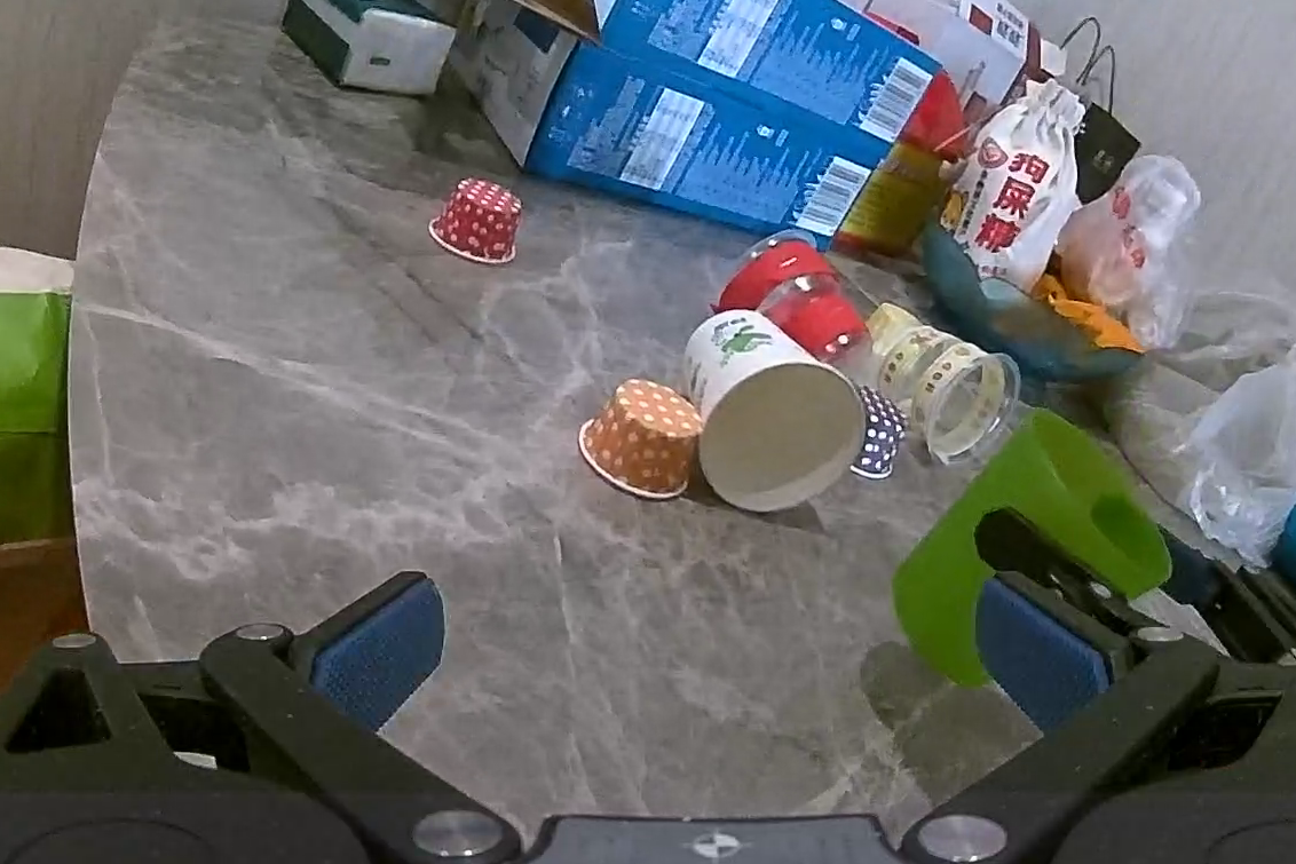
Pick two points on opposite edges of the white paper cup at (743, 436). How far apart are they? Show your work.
Real size ≈ 6.7 cm
Edges: (709, 483), (807, 353)
Apparent size = √((807 − 709)² + (483 − 353)²) = 163 px
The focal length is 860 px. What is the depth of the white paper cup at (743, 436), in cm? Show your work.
Distance = focal length × real size / apparent size = 860 × 6.7 / 163 = 35.3 cm
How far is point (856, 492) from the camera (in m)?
0.427
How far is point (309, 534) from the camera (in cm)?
24.0
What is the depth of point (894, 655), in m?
0.328
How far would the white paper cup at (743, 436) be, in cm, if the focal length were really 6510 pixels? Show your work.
Distance = focal length × real size / apparent size = 6510 × 6.7 / 163 = 267.6 cm
